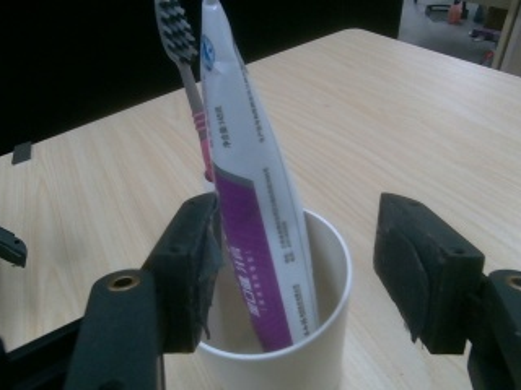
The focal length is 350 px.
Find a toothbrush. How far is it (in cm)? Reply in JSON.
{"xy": [171, 23], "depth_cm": 14.8}
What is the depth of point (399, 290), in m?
0.09
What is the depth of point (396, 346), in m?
0.21
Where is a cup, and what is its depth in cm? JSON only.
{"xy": [298, 368], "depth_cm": 12.6}
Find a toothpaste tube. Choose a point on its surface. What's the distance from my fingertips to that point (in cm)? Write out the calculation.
Where the fingertips would meet: at (294, 222), depth: about 11.2 cm
Toothpaste tube: at (262, 218), depth: about 15.1 cm
Ahead = object depth - fingertip depth = 15.1 - 11.2 = 3.9 cm
Right of the fingertips: about -1.0 cm
Down from the fingertips: about 0.1 cm
Total distance = sqrt(ahead^2 + right^2 + down^2) = sqrt(3.9^2 + (-1.0)^2 + 0.1^2) = 4.0 cm
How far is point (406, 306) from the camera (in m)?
0.09
